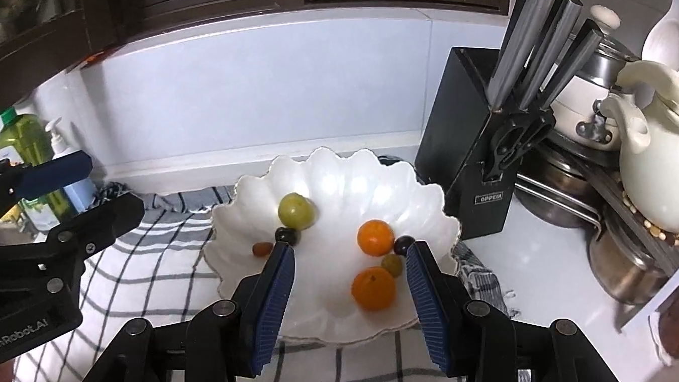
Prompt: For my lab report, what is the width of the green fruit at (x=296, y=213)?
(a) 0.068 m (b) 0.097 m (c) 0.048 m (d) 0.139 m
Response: (c) 0.048 m

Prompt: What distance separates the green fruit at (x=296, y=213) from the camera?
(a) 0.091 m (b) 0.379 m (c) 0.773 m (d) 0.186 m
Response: (b) 0.379 m

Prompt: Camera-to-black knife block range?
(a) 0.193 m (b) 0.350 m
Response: (b) 0.350 m

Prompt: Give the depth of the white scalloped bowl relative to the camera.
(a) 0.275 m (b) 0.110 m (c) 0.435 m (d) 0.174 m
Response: (c) 0.435 m

